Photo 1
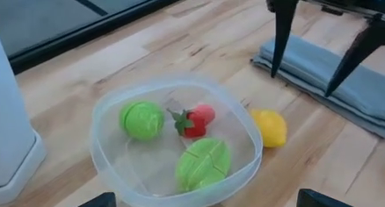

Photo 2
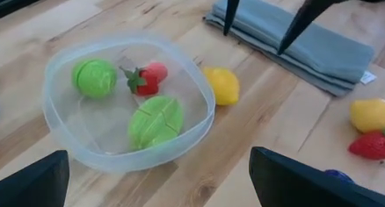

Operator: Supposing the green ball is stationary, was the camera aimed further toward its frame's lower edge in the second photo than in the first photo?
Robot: yes
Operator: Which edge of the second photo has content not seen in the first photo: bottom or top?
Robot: bottom
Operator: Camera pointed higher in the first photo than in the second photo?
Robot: yes
